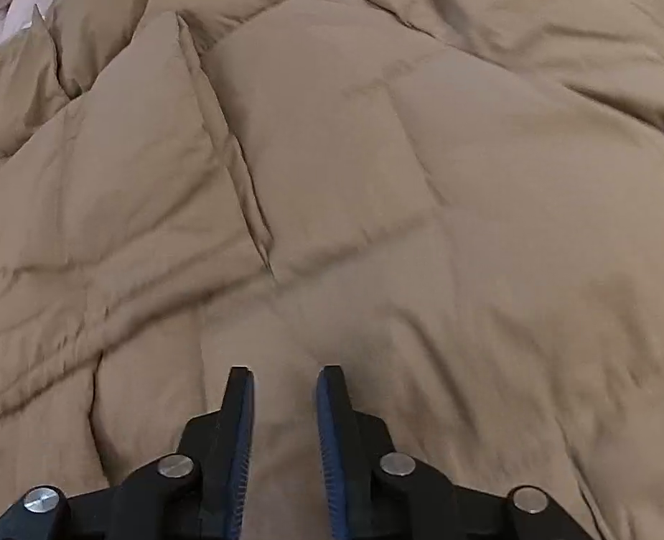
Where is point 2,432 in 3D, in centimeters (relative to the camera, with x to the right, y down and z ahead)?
(-18.8, 9.6, 19.0)

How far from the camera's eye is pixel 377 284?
0.128 meters

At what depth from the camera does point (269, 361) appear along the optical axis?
5.36 inches

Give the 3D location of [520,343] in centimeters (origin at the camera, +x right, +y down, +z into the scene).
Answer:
(5.1, 2.0, 11.0)

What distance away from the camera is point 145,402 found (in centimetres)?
15.3

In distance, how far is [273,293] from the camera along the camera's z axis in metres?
0.142

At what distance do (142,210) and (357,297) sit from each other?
8.7 cm

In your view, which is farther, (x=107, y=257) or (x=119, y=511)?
(x=107, y=257)

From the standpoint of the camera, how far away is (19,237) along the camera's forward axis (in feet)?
0.610

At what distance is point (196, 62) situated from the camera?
151 mm

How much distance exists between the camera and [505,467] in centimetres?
10.5

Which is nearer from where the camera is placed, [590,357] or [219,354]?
[590,357]

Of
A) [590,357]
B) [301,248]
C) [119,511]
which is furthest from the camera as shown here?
[301,248]

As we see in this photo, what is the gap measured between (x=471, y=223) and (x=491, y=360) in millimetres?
38

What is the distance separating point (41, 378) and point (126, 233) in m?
0.096

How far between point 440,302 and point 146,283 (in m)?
0.105

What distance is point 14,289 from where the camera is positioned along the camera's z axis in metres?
0.188
